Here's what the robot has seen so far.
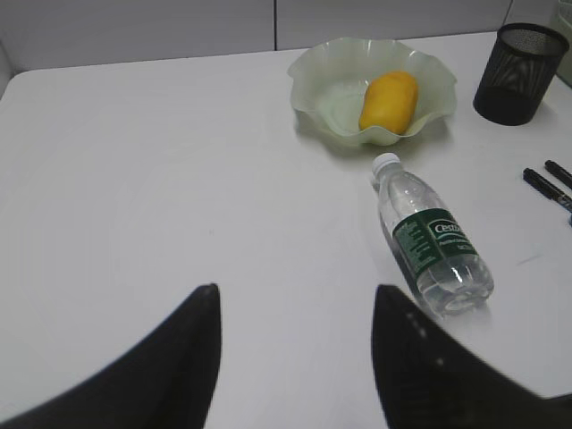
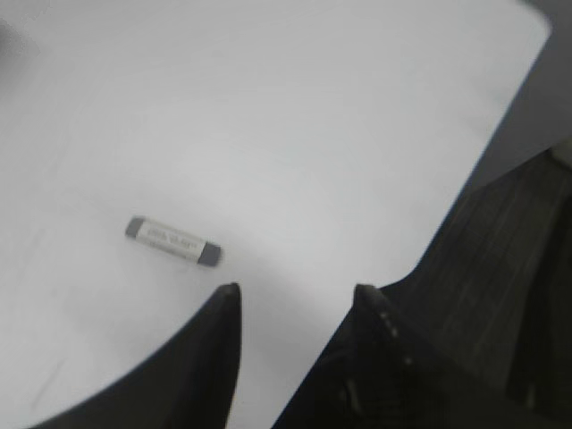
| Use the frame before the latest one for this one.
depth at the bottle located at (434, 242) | 381 mm |
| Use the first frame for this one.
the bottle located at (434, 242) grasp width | 68 mm |
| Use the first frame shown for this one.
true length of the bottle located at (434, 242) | 175 mm |
